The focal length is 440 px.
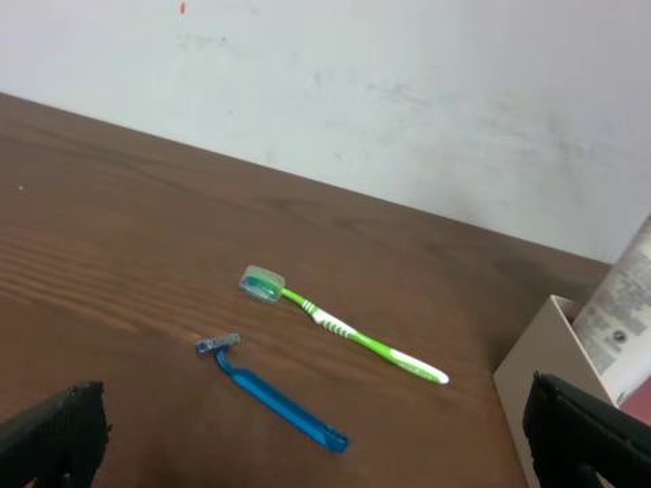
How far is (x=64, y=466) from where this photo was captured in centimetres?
7.8

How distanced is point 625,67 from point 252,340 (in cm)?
53.5

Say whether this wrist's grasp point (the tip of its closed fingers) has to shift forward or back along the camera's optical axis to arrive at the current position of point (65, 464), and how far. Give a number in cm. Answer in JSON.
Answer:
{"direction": "back", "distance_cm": 1.7}

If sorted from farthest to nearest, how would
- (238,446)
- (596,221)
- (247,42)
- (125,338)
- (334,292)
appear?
(596,221)
(247,42)
(334,292)
(125,338)
(238,446)

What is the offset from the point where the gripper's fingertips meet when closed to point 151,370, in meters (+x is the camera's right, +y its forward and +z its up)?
(-0.109, 0.188, -0.049)

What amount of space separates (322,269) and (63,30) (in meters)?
0.436

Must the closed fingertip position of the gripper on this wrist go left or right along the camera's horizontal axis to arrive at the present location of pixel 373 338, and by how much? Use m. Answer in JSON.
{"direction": "right", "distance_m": 0.046}

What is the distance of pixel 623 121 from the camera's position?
0.563m

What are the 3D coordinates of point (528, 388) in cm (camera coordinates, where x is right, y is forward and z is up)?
(14.7, 32.4, -10.5)

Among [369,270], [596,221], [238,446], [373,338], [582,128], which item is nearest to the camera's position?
[238,446]

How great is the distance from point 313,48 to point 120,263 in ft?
1.120

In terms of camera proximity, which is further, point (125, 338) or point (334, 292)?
point (334, 292)

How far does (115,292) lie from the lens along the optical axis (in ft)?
1.091

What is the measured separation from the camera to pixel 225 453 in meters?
0.252

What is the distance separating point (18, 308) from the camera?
0.292 m

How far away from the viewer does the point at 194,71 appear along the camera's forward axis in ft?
1.786

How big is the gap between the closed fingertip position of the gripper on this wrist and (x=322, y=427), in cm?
20.1

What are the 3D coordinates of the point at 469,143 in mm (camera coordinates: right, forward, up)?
(188, 583, 132)

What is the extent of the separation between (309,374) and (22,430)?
0.861 ft

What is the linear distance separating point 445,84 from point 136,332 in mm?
451

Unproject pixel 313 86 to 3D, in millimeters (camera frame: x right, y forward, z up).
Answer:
(-15, 551, 198)

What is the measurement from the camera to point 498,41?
520 millimetres

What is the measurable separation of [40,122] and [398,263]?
1.526 feet

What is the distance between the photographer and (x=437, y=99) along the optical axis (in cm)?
55.5

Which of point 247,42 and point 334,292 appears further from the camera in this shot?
point 247,42

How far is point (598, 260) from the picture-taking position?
26.28 inches

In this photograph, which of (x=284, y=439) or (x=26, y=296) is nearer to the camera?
(x=284, y=439)
